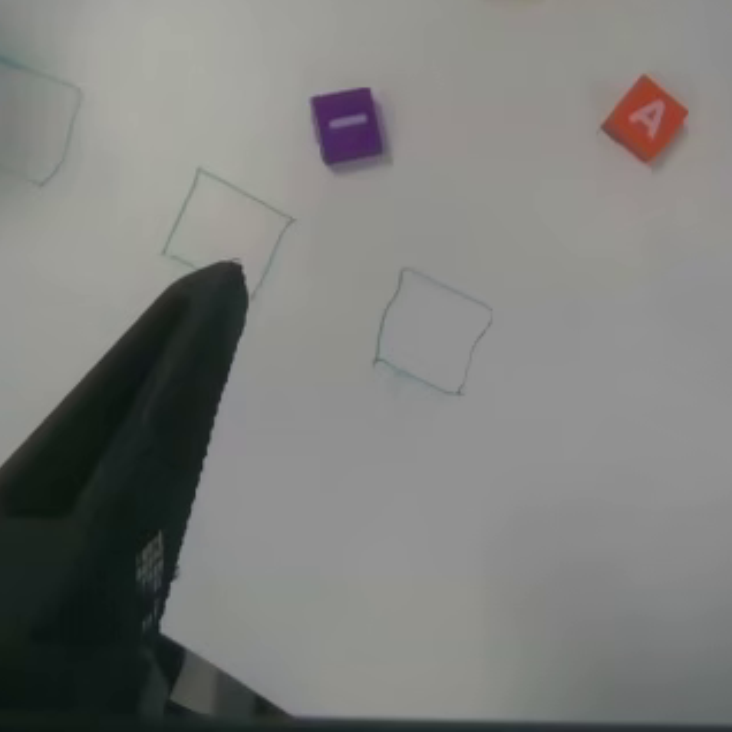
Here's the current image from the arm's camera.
What width must the gripper clear to close on the block at pixel column 643, row 123?
A) 51 millimetres
B) 31 millimetres
-> B
Where along the depth axis is the block at pixel column 643, row 123, counting from the camera?
A) 568 millimetres
B) 239 millimetres
C) 369 millimetres
-> C
